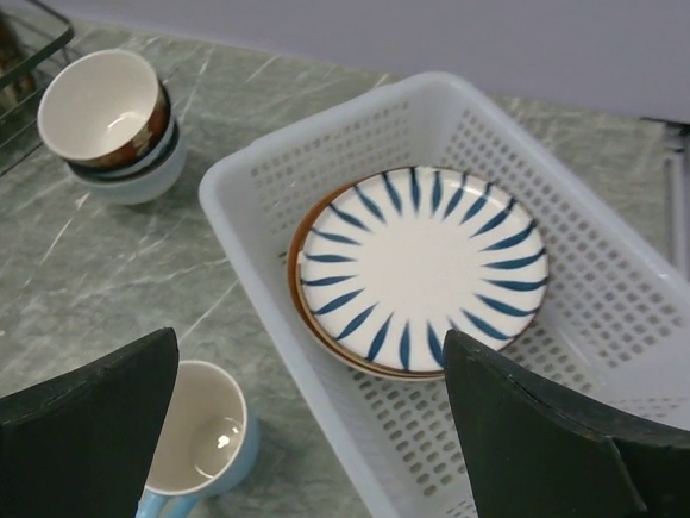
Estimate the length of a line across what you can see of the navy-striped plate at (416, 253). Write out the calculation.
Real span ≈ 20.5 cm
Opposite edges: (305, 316), (534, 222)
Apparent span = sqrt((534 - 305)^2 + (316 - 222)^2) = 248 px
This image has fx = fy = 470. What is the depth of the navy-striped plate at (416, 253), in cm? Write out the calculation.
Distance = focal length * real span / apparent span = 470 * 20.5 / 248 = 38.9 cm
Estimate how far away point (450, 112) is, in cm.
43.5
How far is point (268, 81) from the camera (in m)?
0.591
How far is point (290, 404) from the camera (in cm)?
39.7
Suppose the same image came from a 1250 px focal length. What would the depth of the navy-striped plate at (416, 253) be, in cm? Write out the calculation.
Distance = focal length * real span / apparent span = 1250 * 20.5 / 248 = 103.3 cm
